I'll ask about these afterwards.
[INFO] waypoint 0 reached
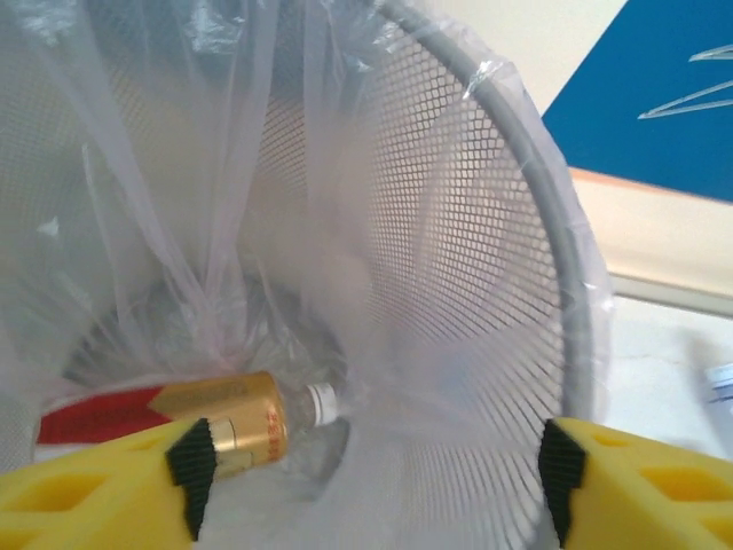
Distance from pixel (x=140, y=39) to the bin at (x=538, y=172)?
~6.3 in

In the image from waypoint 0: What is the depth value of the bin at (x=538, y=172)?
~5.6 in

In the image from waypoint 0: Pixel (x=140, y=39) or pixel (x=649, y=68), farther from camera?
pixel (x=649, y=68)

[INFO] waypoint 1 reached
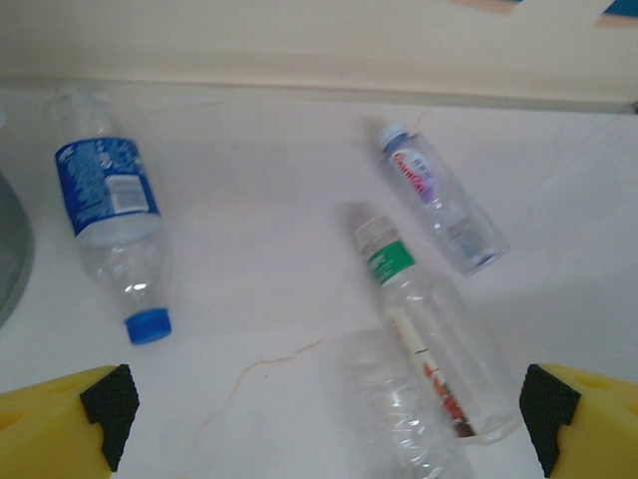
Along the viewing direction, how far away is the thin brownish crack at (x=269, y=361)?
~13.1 in

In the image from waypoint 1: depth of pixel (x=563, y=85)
~23.1 in

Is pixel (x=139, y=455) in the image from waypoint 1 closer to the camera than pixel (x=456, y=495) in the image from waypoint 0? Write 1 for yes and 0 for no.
0

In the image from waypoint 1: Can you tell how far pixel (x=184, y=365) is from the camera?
~12.3 in

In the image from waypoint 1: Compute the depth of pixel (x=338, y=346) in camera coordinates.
~13.8 in

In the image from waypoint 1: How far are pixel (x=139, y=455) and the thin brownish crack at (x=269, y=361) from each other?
~4.5 in

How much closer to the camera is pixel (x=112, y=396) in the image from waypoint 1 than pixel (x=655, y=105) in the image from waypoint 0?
8.2 in

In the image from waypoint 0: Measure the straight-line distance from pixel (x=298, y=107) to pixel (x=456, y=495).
~6.7 in

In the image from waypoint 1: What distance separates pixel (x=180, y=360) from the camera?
~12.4 in

